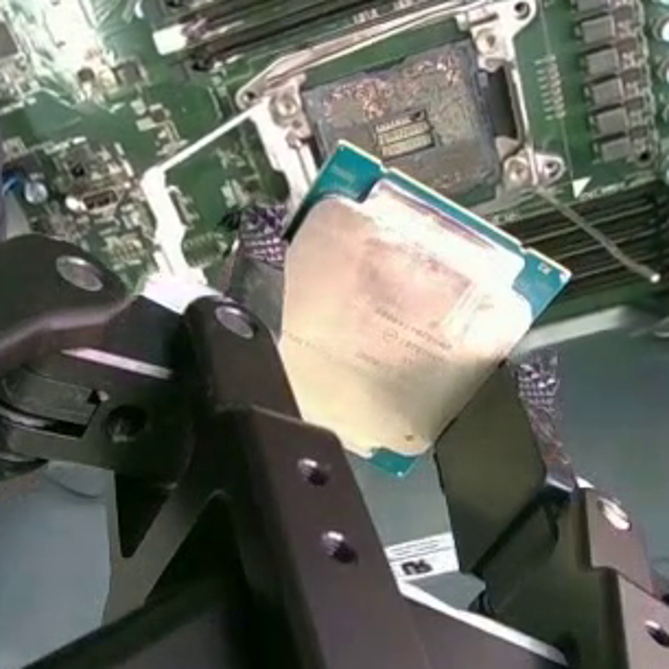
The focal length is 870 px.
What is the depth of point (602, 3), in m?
0.271
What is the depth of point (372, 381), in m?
0.153
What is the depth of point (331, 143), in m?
0.302
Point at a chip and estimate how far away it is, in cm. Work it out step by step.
Position in the image: (407, 302)
Edge pixels: (285, 256), (486, 375)
Apparent size = √((486 − 285)² + (375 − 256)²) = 234 px
Real size ≈ 4.1 cm
Depth = focal length × real size ÷ apparent size = 870 × 4.1 ÷ 234 = 15.2 cm
